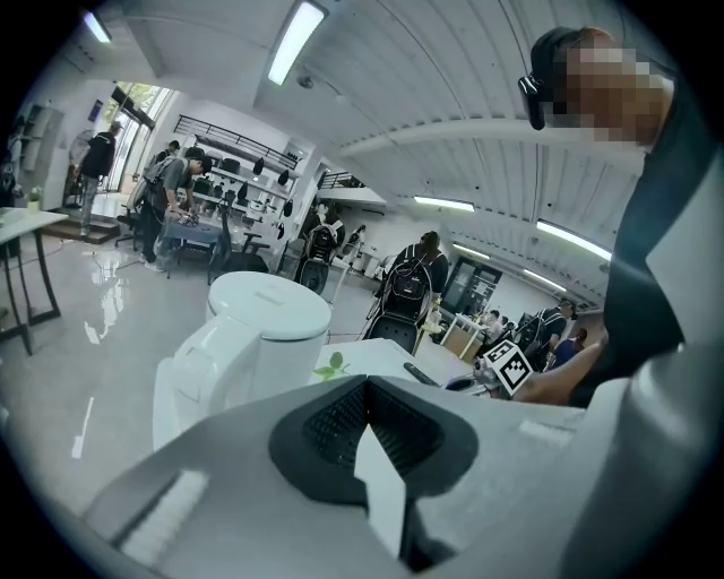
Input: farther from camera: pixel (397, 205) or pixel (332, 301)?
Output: Pixel (397, 205).
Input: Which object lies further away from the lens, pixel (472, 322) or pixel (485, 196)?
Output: Pixel (472, 322).
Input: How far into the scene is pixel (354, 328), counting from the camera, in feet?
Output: 8.1 ft.
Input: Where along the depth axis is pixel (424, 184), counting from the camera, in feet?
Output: 9.7 ft.
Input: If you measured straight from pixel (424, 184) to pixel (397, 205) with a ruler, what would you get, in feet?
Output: 4.0 ft.
